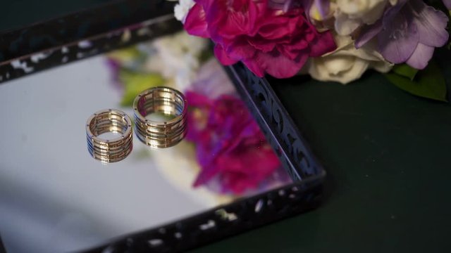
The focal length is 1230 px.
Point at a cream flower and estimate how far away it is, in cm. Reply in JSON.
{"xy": [347, 62], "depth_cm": 53.2}
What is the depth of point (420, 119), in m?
0.535
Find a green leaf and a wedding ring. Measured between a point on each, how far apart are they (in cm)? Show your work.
Green leaf: pixel (423, 83), depth ≈ 53.6 cm
Wedding ring: pixel (164, 108), depth ≈ 53.9 cm
Offset across the image ≈ 11.4 cm
Depth offset = 53.9 − 53.6 = 0.3 cm
Distance = √(offset across the image² + depth offset²) = √(11.4² + 0.3²) = 11.4 cm
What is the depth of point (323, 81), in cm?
54.7
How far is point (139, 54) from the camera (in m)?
0.564
